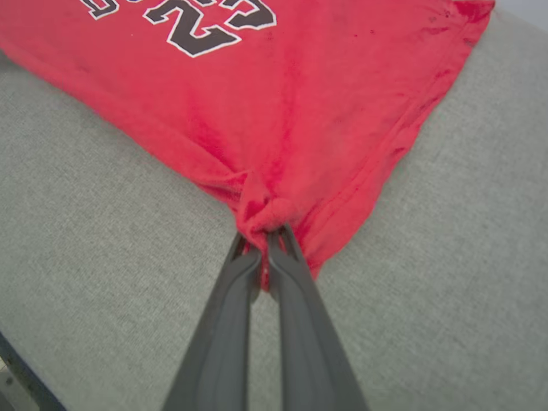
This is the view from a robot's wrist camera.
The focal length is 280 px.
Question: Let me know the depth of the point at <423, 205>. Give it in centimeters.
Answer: ~18.2 cm

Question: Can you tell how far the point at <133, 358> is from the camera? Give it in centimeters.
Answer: ~15.3 cm

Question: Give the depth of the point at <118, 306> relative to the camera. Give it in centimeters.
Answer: ~16.0 cm

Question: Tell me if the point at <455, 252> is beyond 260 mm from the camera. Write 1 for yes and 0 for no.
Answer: 0

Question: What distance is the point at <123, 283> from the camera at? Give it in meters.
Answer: ~0.164 m

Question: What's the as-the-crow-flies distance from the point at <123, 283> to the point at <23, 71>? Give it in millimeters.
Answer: ~195 mm

